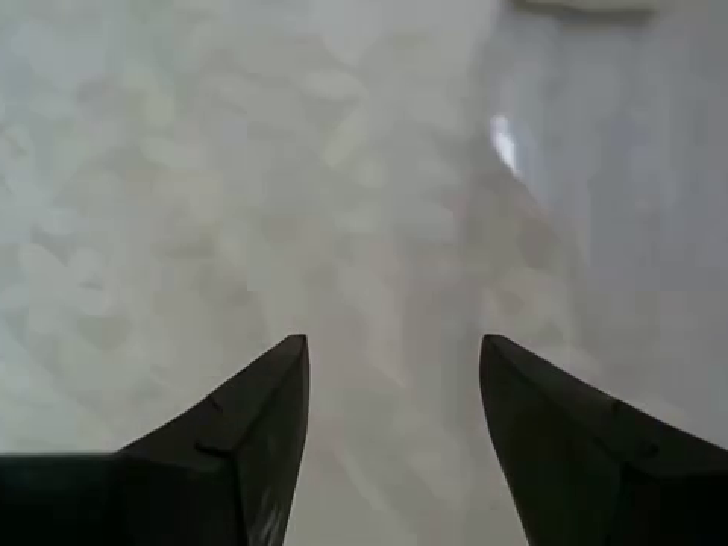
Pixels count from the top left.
Is point x=249, y=504 nearer to the camera than point x=282, y=91, or the other way round?
point x=249, y=504
Depth reading at point x=504, y=23? Measure in cm.
about 15.9 cm
Estimate how far from the lens point x=131, y=146 is. Measure in cm.
about 16.8 cm
Point x=472, y=258 is how far from the camera? Measure in cm.
about 16.3 cm
